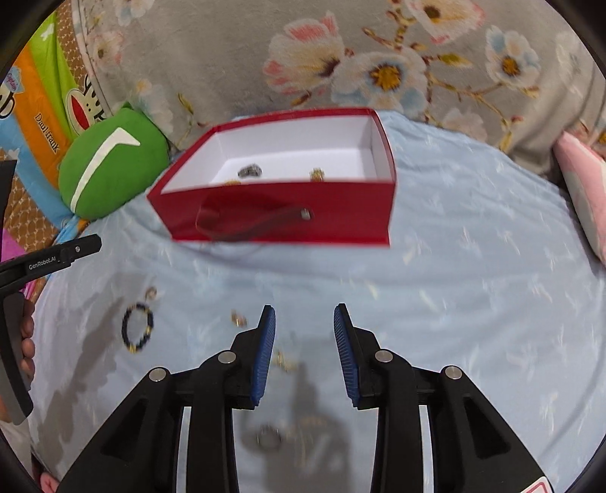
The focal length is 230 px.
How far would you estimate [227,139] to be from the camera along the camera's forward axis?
1.423ft

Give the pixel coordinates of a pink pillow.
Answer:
(583, 182)

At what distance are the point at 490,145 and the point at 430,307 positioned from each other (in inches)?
19.82

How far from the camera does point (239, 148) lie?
0.450m

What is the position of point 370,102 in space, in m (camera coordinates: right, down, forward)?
(0.146, -0.334, 0.425)

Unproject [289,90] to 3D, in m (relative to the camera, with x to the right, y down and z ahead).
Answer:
(-0.034, -0.364, 0.427)

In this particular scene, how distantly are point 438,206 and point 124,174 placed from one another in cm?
69.7

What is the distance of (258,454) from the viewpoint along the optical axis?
0.445 ft

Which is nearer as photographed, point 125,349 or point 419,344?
point 419,344

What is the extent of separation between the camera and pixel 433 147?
0.383m

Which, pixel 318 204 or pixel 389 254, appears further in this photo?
pixel 389 254

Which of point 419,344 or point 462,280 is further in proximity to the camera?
point 462,280

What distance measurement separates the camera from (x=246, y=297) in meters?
0.243

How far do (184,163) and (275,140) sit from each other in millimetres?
185

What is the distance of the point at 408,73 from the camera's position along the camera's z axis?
340 mm

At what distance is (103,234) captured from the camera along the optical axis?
0.395 metres

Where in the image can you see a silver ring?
(270, 438)

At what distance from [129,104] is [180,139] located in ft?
0.777

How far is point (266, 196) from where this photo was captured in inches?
9.52
